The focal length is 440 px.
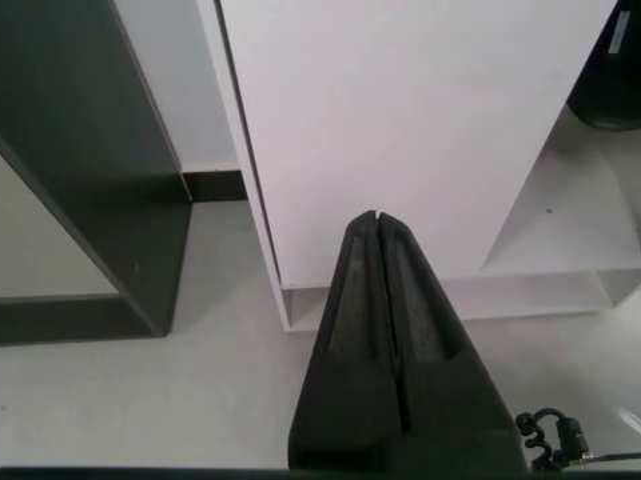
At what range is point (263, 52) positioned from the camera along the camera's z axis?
0.235m

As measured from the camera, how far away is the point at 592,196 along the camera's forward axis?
0.482 meters

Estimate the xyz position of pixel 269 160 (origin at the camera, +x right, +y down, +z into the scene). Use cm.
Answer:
(-3.5, -5.4, 29.8)

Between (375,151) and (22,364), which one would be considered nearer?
(375,151)

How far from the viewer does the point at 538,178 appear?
0.502m

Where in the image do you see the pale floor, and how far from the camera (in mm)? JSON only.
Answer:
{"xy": [223, 399], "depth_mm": 493}

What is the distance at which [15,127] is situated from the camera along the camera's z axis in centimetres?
29.5

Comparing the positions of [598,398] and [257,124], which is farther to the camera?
[598,398]

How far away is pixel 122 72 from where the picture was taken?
45.0 cm

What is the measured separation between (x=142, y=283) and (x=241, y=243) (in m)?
0.172

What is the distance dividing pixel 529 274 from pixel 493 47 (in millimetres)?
270

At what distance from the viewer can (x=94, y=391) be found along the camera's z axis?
1.653ft

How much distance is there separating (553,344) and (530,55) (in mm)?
390

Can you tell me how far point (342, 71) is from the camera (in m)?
0.245

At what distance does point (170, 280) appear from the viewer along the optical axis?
21.77 inches

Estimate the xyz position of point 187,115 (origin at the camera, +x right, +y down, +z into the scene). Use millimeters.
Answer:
(-162, -152, 541)

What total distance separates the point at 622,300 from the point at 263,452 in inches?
17.45

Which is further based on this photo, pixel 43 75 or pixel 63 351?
pixel 63 351
